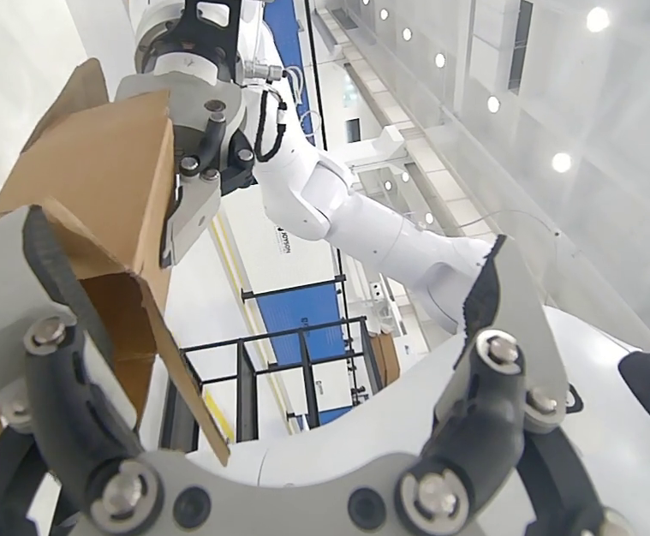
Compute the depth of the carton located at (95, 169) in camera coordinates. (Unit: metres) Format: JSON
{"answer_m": 0.156}
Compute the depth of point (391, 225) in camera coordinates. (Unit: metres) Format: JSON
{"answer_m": 0.617}
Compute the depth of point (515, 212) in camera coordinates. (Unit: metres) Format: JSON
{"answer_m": 5.201}
